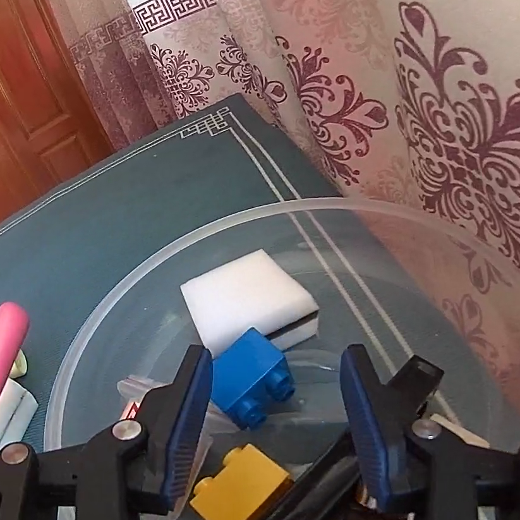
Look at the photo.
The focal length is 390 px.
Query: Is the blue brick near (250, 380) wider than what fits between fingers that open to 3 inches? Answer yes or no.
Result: No.
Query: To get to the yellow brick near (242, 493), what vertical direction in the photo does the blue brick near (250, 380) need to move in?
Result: Down.
